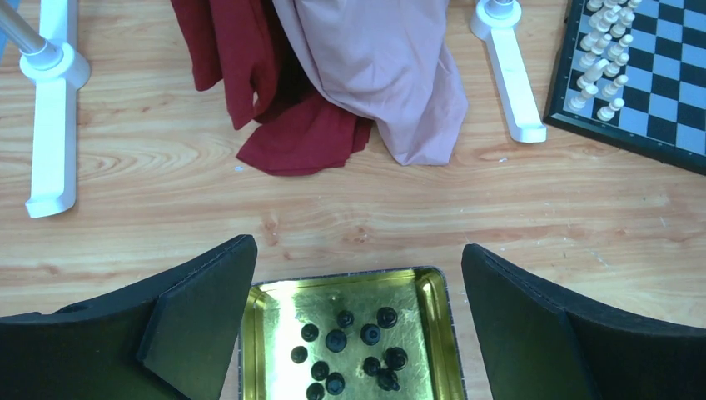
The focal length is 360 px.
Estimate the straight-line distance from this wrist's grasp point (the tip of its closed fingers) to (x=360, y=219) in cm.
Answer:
22.2

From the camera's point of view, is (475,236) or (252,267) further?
(475,236)

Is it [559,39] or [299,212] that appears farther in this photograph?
[559,39]

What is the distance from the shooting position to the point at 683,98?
0.422m

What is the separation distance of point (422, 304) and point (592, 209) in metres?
0.217

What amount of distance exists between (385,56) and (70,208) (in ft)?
1.161

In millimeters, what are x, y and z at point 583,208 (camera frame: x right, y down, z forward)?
(242, 6, 385)

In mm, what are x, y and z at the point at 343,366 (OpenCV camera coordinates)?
(-14, 144, 318)

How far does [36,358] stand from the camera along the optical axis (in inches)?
2.04

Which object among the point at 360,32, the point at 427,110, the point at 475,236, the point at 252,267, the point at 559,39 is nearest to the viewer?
the point at 252,267

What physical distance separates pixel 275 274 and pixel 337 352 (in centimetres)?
9.3

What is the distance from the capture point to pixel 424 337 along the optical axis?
12.96 inches

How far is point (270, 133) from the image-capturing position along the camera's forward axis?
1.278 feet

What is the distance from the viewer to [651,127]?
40.6 centimetres

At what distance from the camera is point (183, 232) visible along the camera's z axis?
0.359 m

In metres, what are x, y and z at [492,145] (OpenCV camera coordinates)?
(0.152, -0.066, 0.409)

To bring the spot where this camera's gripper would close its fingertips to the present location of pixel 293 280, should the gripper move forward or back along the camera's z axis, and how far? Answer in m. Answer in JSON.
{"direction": "forward", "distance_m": 0.149}

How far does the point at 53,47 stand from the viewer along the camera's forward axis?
1.264 ft

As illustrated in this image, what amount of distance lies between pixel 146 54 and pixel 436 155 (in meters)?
0.369

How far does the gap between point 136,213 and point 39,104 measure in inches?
6.35

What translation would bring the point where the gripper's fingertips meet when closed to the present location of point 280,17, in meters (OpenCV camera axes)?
(-0.053, -0.147, 0.097)

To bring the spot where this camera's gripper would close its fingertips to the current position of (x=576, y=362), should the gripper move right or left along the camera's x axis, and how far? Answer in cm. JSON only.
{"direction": "right", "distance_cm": 4.4}

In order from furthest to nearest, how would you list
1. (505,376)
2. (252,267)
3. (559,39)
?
(559,39) > (252,267) > (505,376)

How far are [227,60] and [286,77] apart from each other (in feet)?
0.386

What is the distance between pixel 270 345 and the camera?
0.323 metres

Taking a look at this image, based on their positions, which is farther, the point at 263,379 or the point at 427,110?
the point at 427,110

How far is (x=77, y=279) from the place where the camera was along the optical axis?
339 mm
